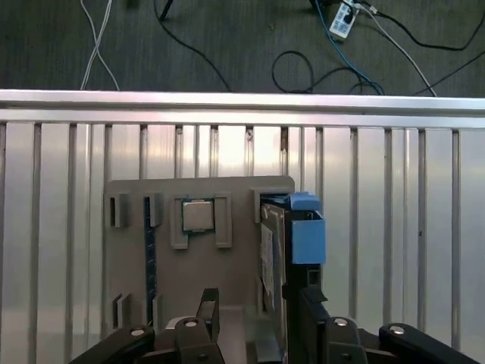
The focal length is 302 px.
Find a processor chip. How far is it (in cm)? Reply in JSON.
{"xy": [199, 216], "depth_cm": 32.0}
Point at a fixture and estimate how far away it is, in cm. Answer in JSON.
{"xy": [234, 193], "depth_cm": 33.0}
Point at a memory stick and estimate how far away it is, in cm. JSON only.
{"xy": [149, 249], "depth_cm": 30.8}
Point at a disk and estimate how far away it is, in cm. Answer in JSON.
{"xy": [274, 249], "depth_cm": 21.3}
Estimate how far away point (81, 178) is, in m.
0.337
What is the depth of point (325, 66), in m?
1.196
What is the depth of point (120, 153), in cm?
33.9
